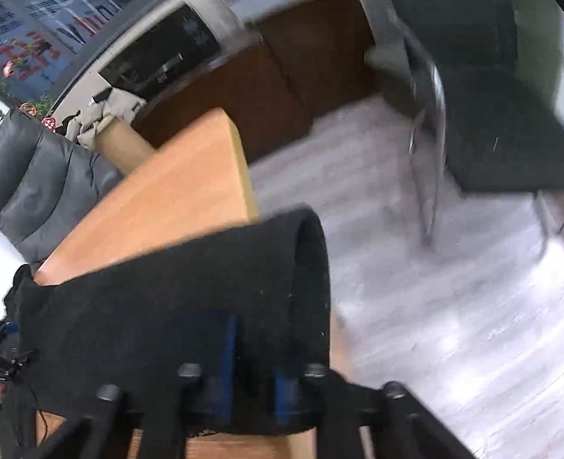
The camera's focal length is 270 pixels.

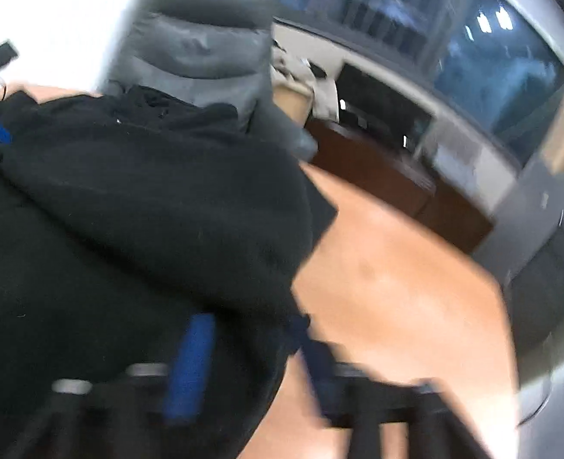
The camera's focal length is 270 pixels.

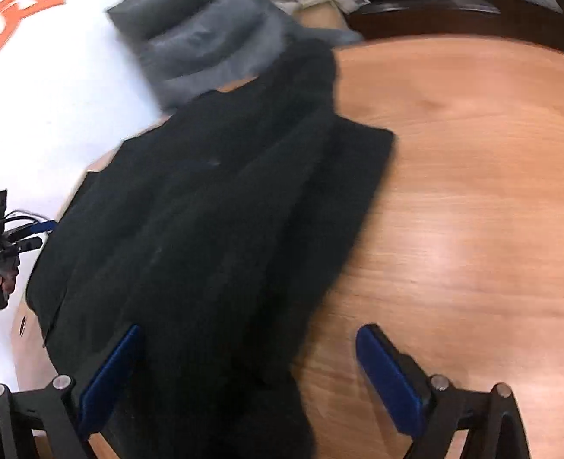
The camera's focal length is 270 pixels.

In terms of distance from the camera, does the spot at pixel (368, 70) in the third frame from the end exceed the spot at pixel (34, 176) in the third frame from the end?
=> yes
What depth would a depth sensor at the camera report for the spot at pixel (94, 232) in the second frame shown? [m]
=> 0.164
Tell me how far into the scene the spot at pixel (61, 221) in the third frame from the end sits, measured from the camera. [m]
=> 0.905
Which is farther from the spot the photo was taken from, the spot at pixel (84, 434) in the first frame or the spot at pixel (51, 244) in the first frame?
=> spot at pixel (51, 244) in the first frame
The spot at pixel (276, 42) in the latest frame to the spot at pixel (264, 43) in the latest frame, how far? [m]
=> 0.046
